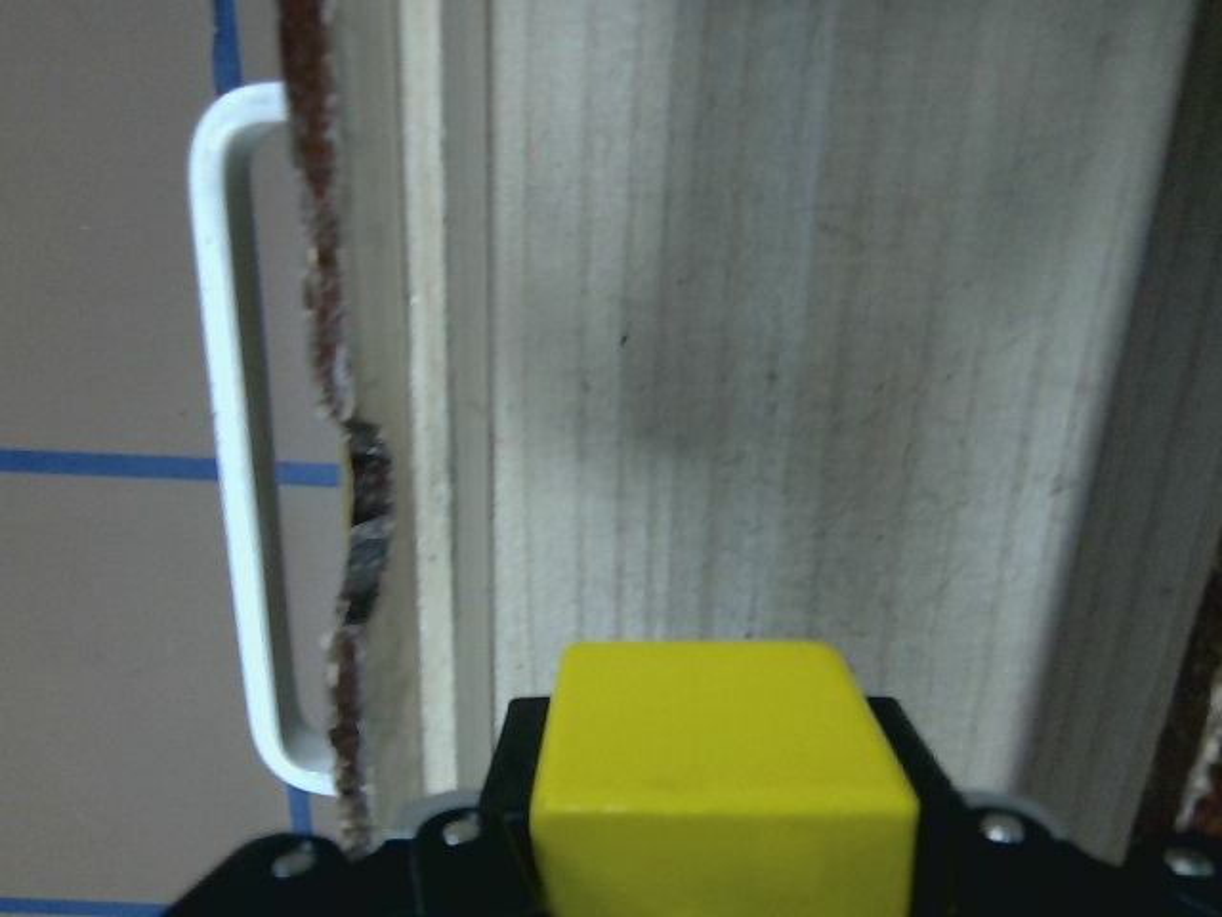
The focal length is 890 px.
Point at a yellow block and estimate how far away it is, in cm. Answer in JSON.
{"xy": [718, 778], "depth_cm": 11.8}
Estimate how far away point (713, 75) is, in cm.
19.5
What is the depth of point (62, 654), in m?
0.403
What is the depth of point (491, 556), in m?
0.236
